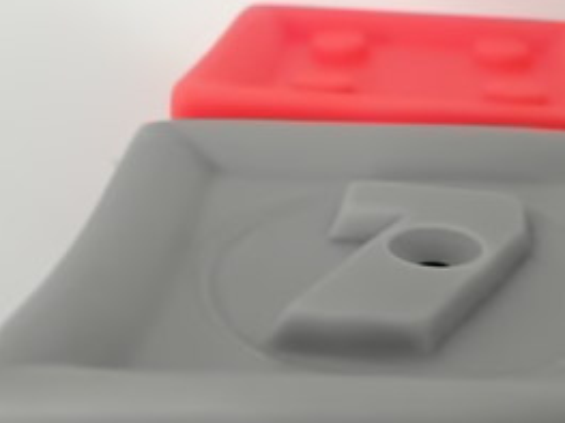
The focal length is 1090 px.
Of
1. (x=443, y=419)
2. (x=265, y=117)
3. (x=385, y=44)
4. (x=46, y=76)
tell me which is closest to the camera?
(x=443, y=419)

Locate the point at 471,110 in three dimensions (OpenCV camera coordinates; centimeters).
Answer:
(2.1, -1.1, 11.8)

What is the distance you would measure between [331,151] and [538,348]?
0.033 metres

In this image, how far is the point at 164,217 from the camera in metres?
0.094

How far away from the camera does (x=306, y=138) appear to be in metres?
0.105

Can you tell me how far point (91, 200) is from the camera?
0.177m

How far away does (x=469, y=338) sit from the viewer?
0.079 metres

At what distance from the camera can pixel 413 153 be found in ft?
0.339

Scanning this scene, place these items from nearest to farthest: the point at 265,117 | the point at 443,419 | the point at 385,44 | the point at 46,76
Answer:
the point at 443,419 < the point at 265,117 < the point at 385,44 < the point at 46,76

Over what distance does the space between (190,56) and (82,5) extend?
0.017m

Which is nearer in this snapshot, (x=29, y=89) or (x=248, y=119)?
(x=248, y=119)

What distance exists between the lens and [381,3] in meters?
0.161

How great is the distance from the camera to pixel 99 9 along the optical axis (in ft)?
0.544

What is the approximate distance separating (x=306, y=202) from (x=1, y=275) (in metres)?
0.098

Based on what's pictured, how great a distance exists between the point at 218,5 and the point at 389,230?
8.3 centimetres

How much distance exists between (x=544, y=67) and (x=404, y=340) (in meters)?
0.072

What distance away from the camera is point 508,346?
7.8 cm

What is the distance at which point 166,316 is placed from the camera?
0.082m

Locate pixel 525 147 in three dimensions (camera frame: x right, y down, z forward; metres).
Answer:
(0.023, -0.006, 0.103)

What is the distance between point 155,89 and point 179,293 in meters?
0.089

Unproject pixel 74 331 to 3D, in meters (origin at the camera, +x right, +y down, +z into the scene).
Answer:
(-0.014, 0.008, 0.078)

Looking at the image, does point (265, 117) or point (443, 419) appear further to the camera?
point (265, 117)

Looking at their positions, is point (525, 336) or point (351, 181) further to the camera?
point (351, 181)
